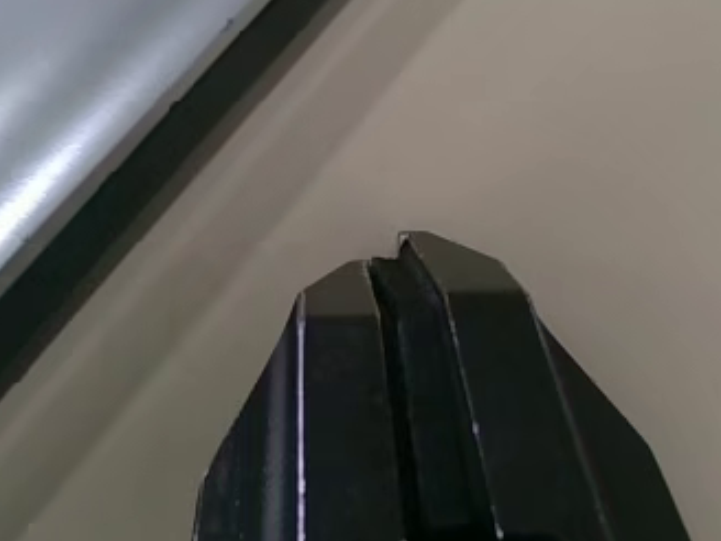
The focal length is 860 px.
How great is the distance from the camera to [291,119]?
0.352ft

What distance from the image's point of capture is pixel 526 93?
110 millimetres

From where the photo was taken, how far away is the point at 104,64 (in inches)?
3.92

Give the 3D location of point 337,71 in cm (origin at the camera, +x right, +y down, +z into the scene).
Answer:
(-0.3, -2.6, 11.0)

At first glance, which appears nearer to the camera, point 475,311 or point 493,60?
point 475,311

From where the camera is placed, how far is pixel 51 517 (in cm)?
9.0

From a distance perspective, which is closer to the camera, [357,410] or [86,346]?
[357,410]

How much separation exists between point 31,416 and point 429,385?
4.6 centimetres

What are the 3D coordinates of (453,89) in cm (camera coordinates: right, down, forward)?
(1.2, -2.3, 11.0)

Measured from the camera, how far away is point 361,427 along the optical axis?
0.065 m

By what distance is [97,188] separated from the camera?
0.098m

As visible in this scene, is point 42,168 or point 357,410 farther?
point 42,168

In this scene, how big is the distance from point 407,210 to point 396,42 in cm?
2.3

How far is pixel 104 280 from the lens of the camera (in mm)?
98

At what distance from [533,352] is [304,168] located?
0.045 metres

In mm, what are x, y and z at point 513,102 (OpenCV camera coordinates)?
(19, -21, 109)

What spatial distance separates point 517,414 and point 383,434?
0.010 m

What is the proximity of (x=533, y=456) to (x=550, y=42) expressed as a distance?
0.066 metres

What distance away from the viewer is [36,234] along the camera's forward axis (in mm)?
93

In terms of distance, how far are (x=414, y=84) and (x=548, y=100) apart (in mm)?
17

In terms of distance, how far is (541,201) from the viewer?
106 mm
